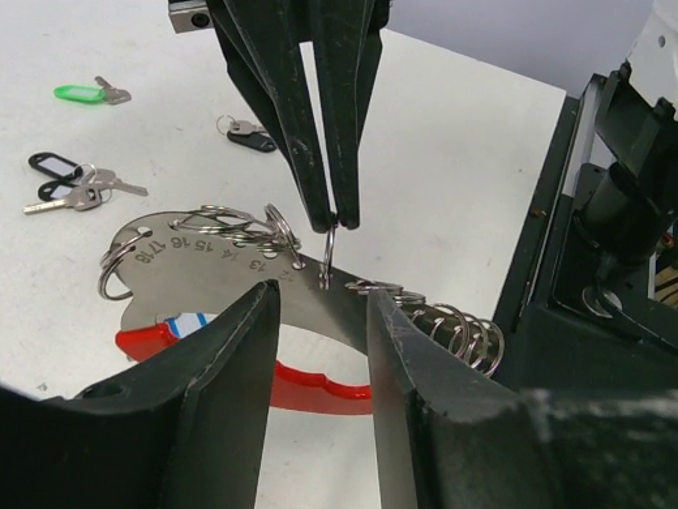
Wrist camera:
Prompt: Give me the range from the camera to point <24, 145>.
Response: Point <24, 145> sits about 42.1 centimeters away.

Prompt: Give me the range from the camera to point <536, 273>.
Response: Point <536, 273> sits about 40.2 centimeters away.

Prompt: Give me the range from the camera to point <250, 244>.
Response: Point <250, 244> sits about 15.0 centimeters away.

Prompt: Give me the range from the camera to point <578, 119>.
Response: Point <578, 119> sits about 57.9 centimeters away.

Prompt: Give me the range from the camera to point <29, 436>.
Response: Point <29, 436> sits about 3.6 centimeters away.

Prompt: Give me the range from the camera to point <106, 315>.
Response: Point <106, 315> sits about 32.8 centimeters away.

